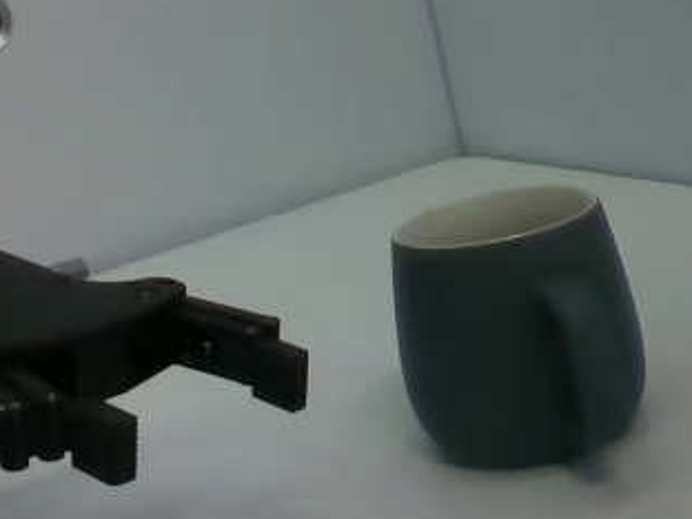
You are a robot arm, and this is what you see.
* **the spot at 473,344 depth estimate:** 49.3 cm
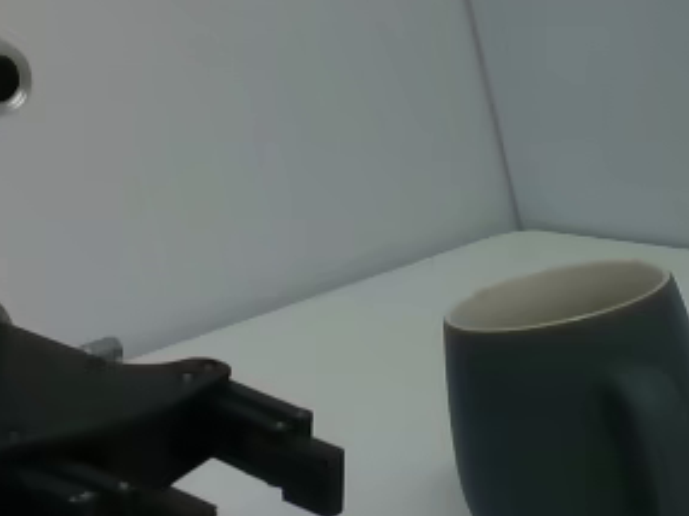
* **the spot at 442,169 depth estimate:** 105.3 cm
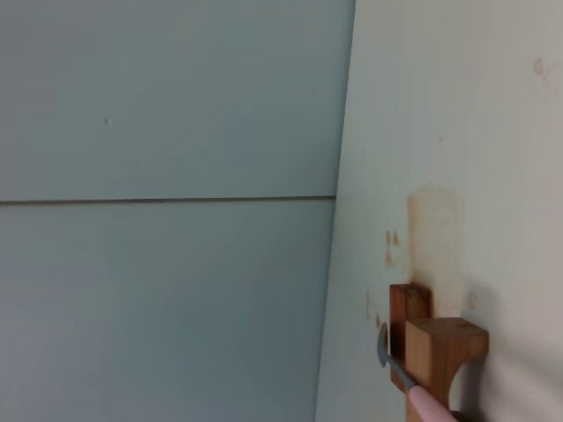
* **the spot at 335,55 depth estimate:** 49.5 cm
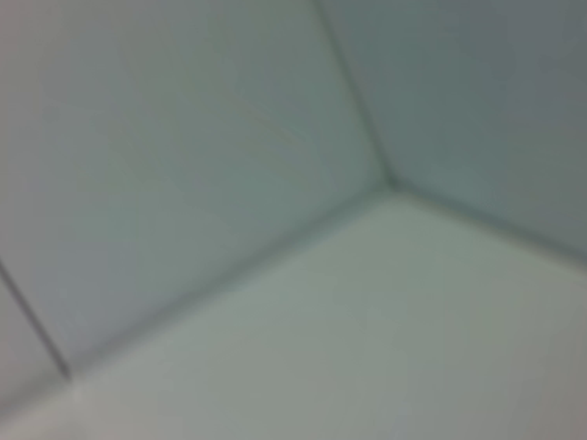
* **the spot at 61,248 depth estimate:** 92.1 cm
